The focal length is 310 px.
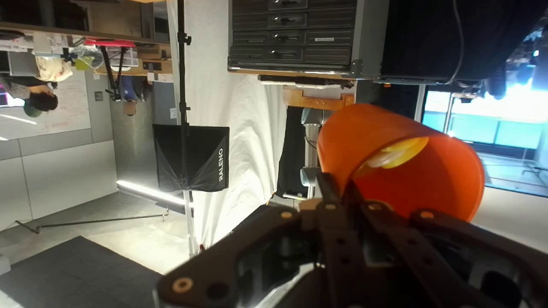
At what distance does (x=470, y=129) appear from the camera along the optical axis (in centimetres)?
438.3

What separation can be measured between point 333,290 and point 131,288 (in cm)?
426.5

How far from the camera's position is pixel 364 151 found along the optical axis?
146 mm

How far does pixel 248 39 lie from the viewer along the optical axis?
156.2 cm

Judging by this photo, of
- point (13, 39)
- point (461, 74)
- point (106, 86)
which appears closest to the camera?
point (461, 74)

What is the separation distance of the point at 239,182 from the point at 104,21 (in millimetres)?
1906

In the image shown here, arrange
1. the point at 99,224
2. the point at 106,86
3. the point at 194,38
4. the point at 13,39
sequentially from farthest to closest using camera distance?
the point at 106,86, the point at 99,224, the point at 13,39, the point at 194,38

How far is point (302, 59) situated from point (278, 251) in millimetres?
1393

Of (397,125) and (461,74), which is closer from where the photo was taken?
(397,125)

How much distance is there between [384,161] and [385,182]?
0.017 meters

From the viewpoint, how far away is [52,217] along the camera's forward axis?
515.3cm

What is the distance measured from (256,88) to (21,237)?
15.070 ft

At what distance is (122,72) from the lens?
2.600 m

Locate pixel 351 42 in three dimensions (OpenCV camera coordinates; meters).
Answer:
(0.315, -0.467, 1.299)

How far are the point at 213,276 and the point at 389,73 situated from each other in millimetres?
1745

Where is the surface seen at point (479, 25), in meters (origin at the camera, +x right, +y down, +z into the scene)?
(0.927, -0.593, 1.427)

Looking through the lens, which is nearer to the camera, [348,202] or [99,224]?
[348,202]

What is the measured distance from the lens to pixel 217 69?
1.940 m

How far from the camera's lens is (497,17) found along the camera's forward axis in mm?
1403

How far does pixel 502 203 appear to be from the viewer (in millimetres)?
4112

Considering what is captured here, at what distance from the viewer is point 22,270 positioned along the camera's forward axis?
3981mm

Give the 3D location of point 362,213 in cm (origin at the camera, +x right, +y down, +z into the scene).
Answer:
(3.6, 2.4, 12.8)

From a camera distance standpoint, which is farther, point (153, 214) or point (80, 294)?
point (153, 214)
